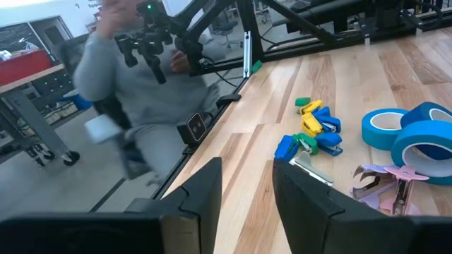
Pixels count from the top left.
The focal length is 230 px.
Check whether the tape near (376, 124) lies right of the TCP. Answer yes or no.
Yes.

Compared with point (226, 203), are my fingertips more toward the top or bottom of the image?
Top.

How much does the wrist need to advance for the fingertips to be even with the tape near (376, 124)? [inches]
8 in.

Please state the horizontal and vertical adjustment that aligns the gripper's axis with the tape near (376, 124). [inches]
7 in right, 2 in down.

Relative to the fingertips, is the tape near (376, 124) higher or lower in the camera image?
Higher.

